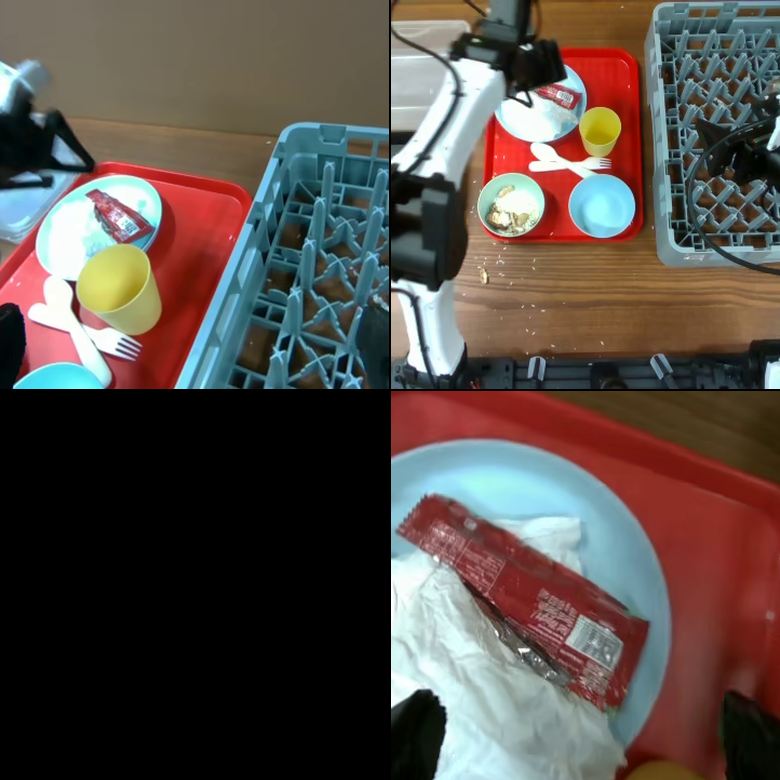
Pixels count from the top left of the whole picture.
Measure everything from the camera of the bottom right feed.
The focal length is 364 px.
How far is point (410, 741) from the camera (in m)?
0.078
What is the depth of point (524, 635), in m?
0.178
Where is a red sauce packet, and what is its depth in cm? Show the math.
Location: (525, 591)
Opposite edges: (409, 514), (632, 673)
Apparent size = sqrt((632 - 409)**2 + (673 - 514)**2) = 274 px
Actual size ~ 13.9 cm
Distance from the camera = focal length * actual size / apparent size = 364 * 13.9 / 274 = 18.5 cm
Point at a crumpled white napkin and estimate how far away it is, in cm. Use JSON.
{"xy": [415, 647], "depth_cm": 17.0}
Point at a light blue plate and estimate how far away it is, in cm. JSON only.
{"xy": [609, 541], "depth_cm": 20.7}
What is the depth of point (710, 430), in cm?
24.4
